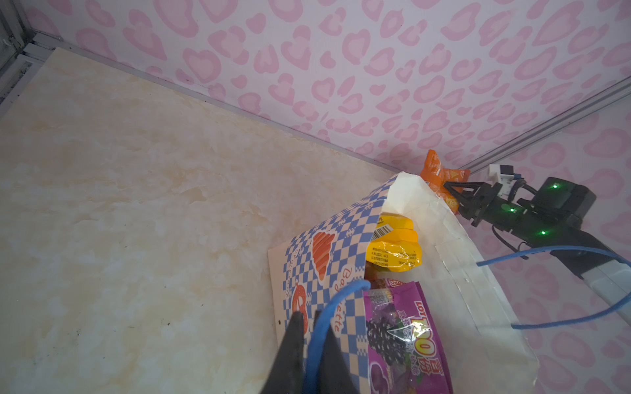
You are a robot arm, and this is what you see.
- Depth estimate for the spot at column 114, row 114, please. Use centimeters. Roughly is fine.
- About 39 centimeters.
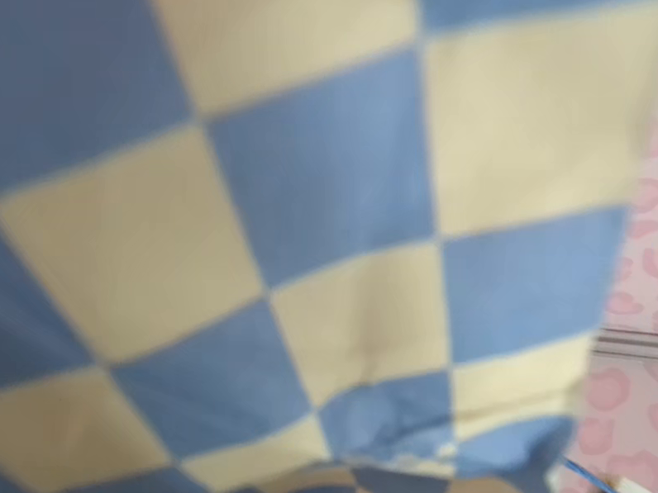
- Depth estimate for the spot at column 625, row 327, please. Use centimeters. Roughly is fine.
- About 85 centimeters.
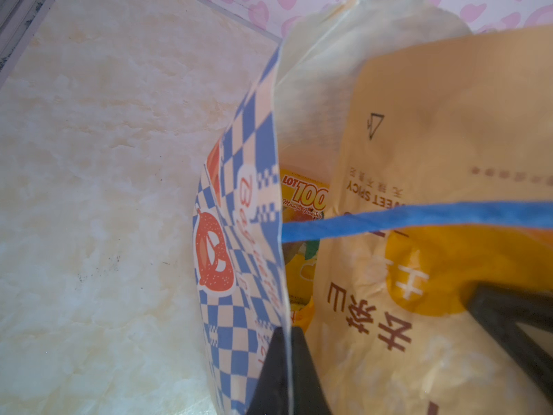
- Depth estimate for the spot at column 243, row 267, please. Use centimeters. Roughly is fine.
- About 12 centimeters.
